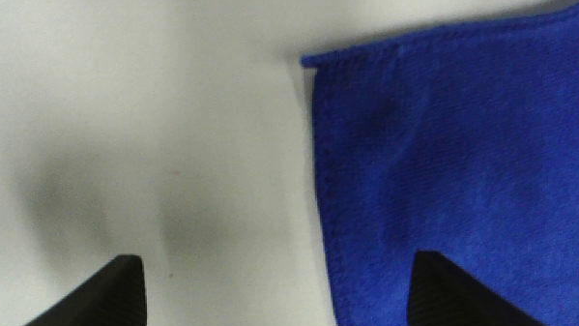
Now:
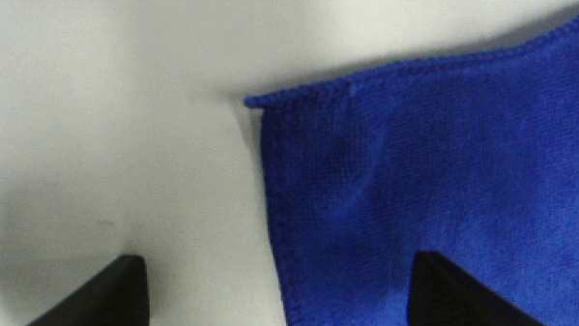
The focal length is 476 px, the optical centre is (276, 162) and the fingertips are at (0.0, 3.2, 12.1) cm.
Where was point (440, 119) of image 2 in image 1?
[482, 83]
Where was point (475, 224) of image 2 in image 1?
[510, 186]
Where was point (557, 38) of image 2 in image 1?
out of view
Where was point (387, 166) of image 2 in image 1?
[428, 127]
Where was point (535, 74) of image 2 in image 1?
[575, 41]
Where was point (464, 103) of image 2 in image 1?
[506, 68]
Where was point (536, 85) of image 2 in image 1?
[576, 52]
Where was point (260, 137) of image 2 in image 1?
[312, 96]
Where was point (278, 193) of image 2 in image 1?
[326, 151]
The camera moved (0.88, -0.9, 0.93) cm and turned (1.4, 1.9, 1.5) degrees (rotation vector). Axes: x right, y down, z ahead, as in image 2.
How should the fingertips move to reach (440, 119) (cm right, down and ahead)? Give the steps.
In image 1: (482, 83)
Lens distortion: small
Without the rotation = (482, 83) rotated by (-1.4, -1.9, -1.5) degrees = (461, 91)
Parallax in y = 91 − 119 = -28 px
Pixels from centre = 91 − 162 = -71 px
Depth = (focal length × move down − pixels from centre × move ahead) / parallax = (476 × (-0.9) − (-71) × 0.93) / (-28) = (-428.4 − (-66.03)) / (-28) = -362.37 / (-28) = 12.9 cm
Right of the camera = (x − centre x) × depth / focal length = (440 − 276) × 12.9 / 476 = 4.4 cm
Down from the camera = (y − centre y) × depth / focal length = (119 − 162) × 12.9 / 476 = -1.2 cm
Offset = (right, down, depth) − fingertips = (4.4, -1.2, 12.9) − (0.0, 3.2, 12.1) = (4.4, -4.4, 0.8) cm
Between the fingers? no
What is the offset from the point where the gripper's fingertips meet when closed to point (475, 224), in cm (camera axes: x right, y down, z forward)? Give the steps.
In image 1: (510, 186)
Lens distortion: small
Without the rotation = (510, 186) rotated by (-1.4, -1.9, -1.5) degrees = (492, 191)
Parallax in y = 191 − 224 = -33 px
Pixels from centre = 191 − 162 = 29 px
Depth = (focal length × move down − pixels from centre × move ahead) / parallax = (476 × (-0.9) − 29 × 0.93) / (-33) = (-428.4 − 26.97) / (-33) = -455.37 / (-33) = 13.8 cm
Right of the camera = (x − centre x) × depth / focal length = (475 − 276) × 13.8 / 476 = 5.8 cm
Down from the camera = (y − centre y) × depth / focal length = (224 − 162) × 13.8 / 476 = 1.8 cm
Offset = (right, down, depth) − fingertips = (5.8, 1.8, 13.8) − (0.0, 3.2, 12.1) = (5.8, -1.4, 1.7) cm
Between the fingers? no
